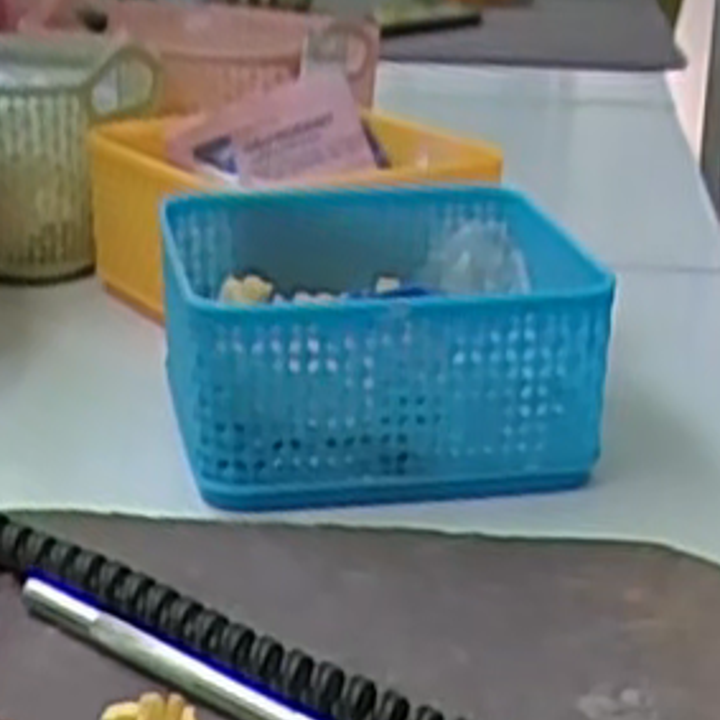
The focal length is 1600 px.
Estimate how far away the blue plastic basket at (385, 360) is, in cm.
53.2
